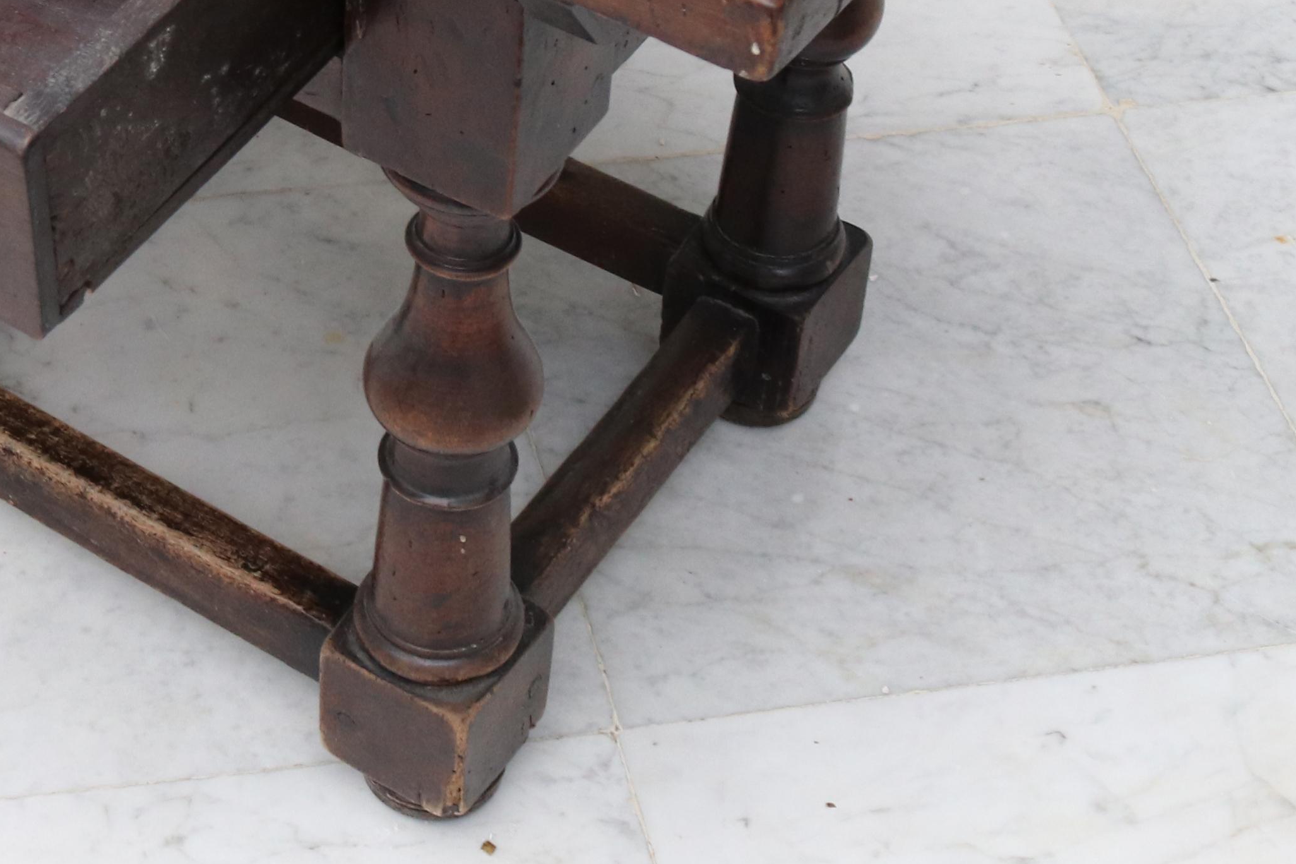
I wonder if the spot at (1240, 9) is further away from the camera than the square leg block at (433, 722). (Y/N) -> Y
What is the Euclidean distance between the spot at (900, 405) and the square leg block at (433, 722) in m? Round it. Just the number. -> 0.4
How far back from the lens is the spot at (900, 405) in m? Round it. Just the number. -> 2.3
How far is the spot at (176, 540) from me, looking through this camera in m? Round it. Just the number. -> 2.0
